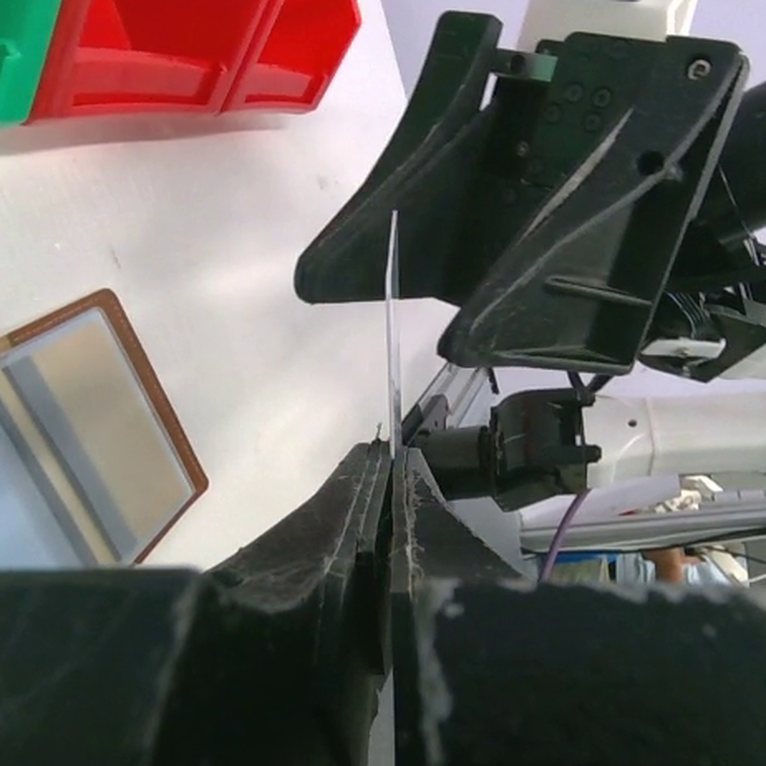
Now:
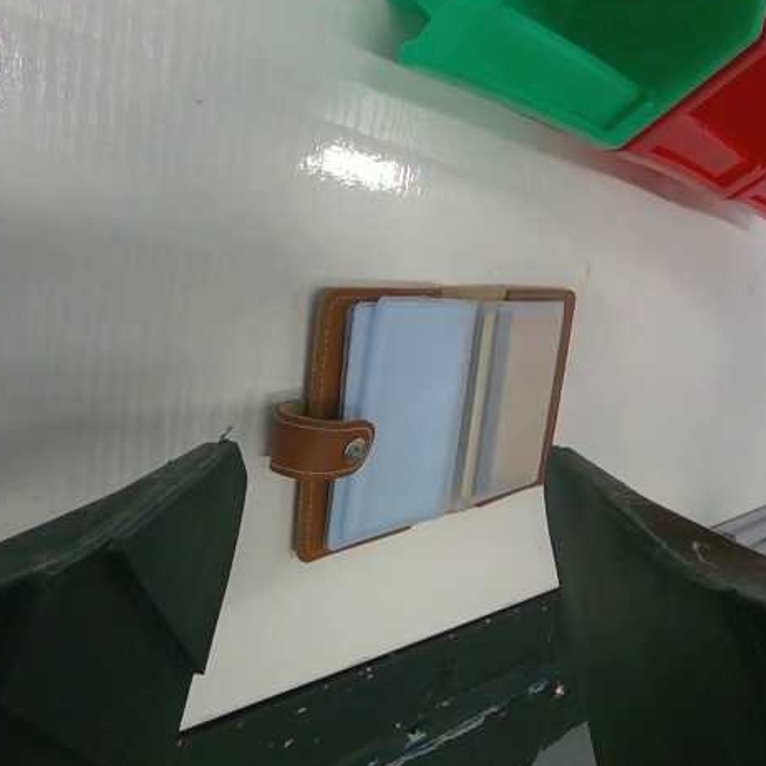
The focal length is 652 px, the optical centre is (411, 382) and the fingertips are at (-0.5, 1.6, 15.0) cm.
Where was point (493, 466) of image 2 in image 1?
[124, 517]
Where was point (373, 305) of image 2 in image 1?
out of view
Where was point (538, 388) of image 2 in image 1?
[126, 407]
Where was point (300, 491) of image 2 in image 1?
out of view
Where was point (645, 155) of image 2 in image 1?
[71, 112]
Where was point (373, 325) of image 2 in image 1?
out of view
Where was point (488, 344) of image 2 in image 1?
[15, 402]
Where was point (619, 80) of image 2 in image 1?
out of view
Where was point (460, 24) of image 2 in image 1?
out of view
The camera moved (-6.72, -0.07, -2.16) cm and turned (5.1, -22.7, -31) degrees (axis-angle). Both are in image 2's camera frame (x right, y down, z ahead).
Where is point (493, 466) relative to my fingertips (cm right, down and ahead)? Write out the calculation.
Same point in image 1: (124, 517)
Lens distortion: small
With the camera's turn undone = (124, 517) rotated by (-5.1, 22.7, 31) degrees = (346, 471)
Parallax in x = 346 - 493 = -147 px
Pixels from centre = 346 - 411 = -65 px
Depth = (focal length * move right - pixels from centre * move ahead) / parallax = (652 * (-6.72) - (-65) * (-2.16)) / (-147) = (-4381.44 - 140.4) / (-147) = -4521.84 / (-147) = 30.8 cm
Right of the camera = (x - centre x) * depth / focal length = (493 - 411) * 30.8 / 652 = 3.9 cm
Down from the camera = (y - centre y) * depth / focal length = (466 - 382) * 30.8 / 652 = 4.0 cm
Offset = (right, down, depth) - fingertips = (3.9, 4.0, 30.8) - (-0.5, 1.6, 15.0) = (4.4, 2.4, 15.8) cm
Between the fingers? no
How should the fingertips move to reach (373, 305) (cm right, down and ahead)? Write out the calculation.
Same point in image 1: out of view, so can't triangulate
Depth: about 23.2 cm
Right of the camera = (x - centre x) * depth / focal length = (373 - 411) * 23.2 / 652 = -1.4 cm
Down from the camera = (y - centre y) * depth / focal length = (305 - 382) * 23.2 / 652 = -2.7 cm
Offset = (right, down, depth) - fingertips = (-1.4, -2.7, 23.2) - (-0.5, 1.6, 15.0) = (-0.9, -4.3, 8.2) cm
Between the fingers? no
